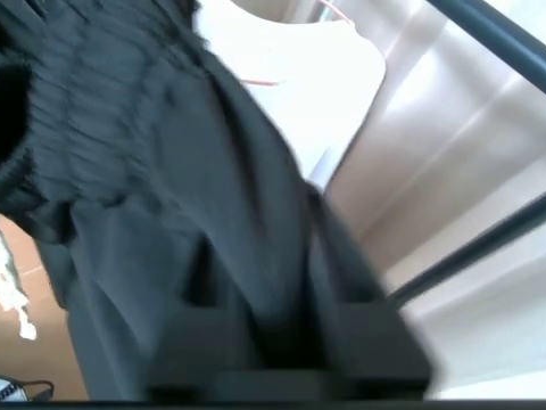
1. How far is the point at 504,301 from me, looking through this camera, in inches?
approximately 24.6 in
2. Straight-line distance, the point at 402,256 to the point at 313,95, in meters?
approximately 0.331 m
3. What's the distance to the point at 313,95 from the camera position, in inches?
approximately 22.4 in
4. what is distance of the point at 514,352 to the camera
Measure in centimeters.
approximately 60.0 cm
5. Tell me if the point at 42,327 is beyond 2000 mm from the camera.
no
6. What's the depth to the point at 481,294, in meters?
approximately 0.669 m
